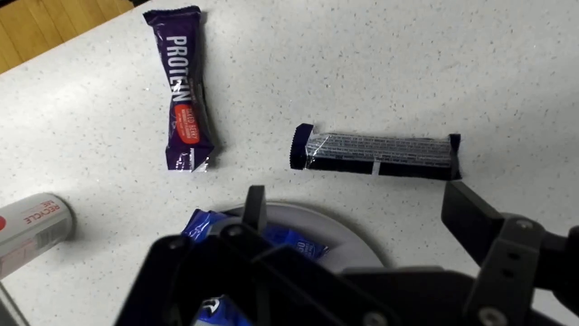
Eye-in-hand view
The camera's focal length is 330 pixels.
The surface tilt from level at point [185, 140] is 10 degrees.
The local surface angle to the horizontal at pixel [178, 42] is 17 degrees.
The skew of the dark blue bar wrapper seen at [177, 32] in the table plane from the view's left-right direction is 85 degrees.
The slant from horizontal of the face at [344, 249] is 15 degrees.
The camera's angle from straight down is 14 degrees.
